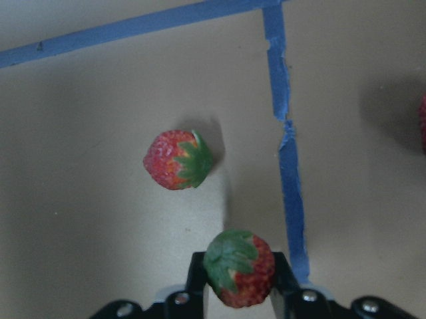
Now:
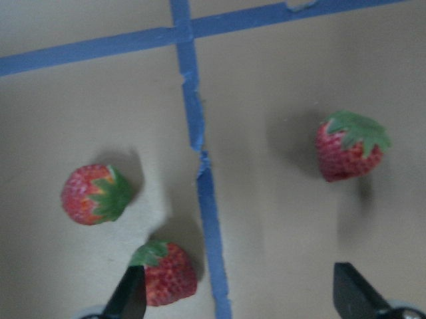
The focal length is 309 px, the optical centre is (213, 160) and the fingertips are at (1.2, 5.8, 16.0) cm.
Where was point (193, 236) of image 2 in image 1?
[273, 212]
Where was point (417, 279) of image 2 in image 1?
out of view
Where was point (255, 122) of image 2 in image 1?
[346, 90]
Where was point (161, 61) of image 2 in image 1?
[246, 26]
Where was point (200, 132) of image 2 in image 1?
[284, 100]
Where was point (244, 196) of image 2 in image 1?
[331, 171]
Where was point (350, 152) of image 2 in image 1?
out of view
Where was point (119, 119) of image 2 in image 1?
[201, 87]
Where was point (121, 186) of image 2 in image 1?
[204, 151]
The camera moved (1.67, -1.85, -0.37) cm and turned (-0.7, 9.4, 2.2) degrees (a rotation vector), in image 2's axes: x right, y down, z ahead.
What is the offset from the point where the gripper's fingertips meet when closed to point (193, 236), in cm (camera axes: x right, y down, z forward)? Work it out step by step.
Match in image 1: (273, 212)
Lens distortion: small
Without the rotation = (273, 212) rotated by (0.7, -9.4, -2.2) degrees = (223, 206)
Parallax in x = 223 - 193 = 30 px
Pixels from centre = 223 - 213 = 10 px
Depth = (focal length × move right - pixels from centre × move ahead) / parallax = (309 × 1.67 - 10 × (-0.37)) / 30 = (516.03 - (-3.7)) / 30 = 519.73 / 30 = 17.3 cm
Right of the camera = (x - centre x) × depth / focal length = (193 - 213) × 17.3 / 309 = -1.1 cm
Down from the camera = (y - centre y) × depth / focal length = (236 - 160) × 17.3 / 309 = 4.3 cm
From the fingertips = (right, down, depth) - fingertips = (-1.1, 4.3, 17.3) - (1.2, 5.8, 16.0) = (-2.3, -1.5, 1.3) cm
Between the fingers? maybe
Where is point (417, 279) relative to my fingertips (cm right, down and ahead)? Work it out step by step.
Match in image 1: out of view, so can't triangulate
Depth ≈ 16.8 cm
Right of the camera = (x - centre x) × depth / focal length = (417 - 213) × 16.8 / 309 = 11.1 cm
Down from the camera = (y - centre y) × depth / focal length = (279 - 160) × 16.8 / 309 = 6.5 cm
From the fingertips = (right, down, depth) - fingertips = (11.1, 6.5, 16.8) - (1.2, 5.8, 16.0) = (9.9, 0.7, 0.8) cm
Between the fingers? no
